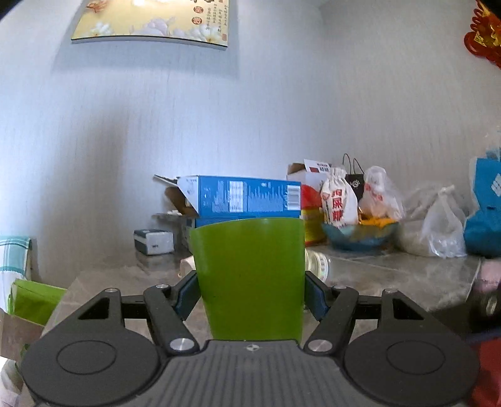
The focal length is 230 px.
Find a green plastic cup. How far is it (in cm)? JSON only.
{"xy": [248, 278], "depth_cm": 11.1}
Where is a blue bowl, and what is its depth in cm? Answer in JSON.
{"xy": [359, 235], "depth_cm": 54.2}
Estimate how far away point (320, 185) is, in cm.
88.1
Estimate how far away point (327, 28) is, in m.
1.03
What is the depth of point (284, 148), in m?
0.94
